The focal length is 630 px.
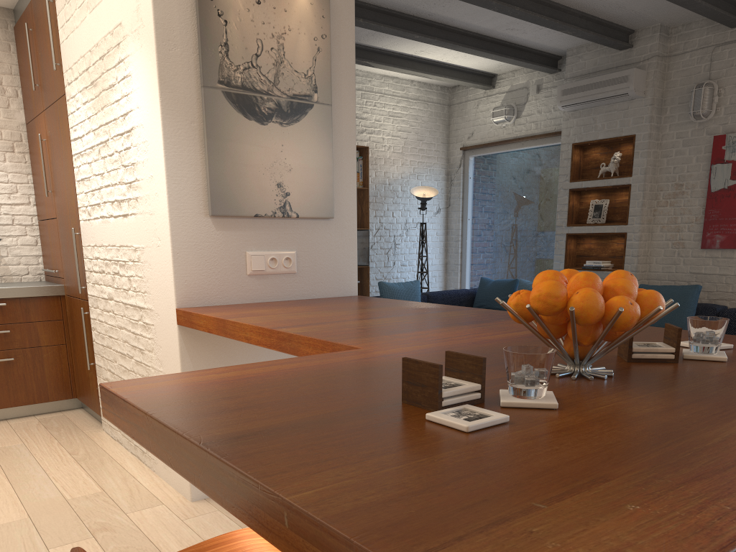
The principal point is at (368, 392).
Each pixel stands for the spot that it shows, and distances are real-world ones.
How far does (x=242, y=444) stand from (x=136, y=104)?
2.45m

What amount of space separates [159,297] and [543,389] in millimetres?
2261

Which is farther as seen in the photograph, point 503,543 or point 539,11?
point 539,11

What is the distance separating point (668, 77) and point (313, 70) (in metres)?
4.27

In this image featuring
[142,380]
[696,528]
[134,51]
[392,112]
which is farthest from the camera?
[392,112]

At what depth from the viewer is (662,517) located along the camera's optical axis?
653 mm

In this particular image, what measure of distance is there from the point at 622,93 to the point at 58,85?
15.3 feet

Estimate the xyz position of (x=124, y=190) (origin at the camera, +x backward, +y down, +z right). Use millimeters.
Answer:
(-3066, -988, -1190)

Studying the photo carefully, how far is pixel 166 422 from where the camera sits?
3.30 ft

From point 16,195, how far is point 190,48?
2.78 metres

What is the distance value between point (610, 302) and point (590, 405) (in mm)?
233

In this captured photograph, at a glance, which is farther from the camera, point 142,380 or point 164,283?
point 164,283

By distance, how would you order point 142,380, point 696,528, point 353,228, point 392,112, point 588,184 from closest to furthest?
point 696,528
point 142,380
point 353,228
point 588,184
point 392,112

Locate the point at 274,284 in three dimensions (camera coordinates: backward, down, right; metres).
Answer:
(-3.03, -0.52, -0.45)

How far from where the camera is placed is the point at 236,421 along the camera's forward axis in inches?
39.8

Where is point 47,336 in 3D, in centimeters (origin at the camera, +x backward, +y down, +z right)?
(-441, -39, -226)

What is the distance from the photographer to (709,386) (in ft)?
4.04

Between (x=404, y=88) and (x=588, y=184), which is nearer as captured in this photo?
(x=588, y=184)

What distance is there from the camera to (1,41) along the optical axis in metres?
4.42

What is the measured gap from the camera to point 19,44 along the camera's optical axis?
437 cm

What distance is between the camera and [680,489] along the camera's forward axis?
72 centimetres

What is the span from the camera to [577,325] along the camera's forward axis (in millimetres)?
1249

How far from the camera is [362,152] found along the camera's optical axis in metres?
6.76
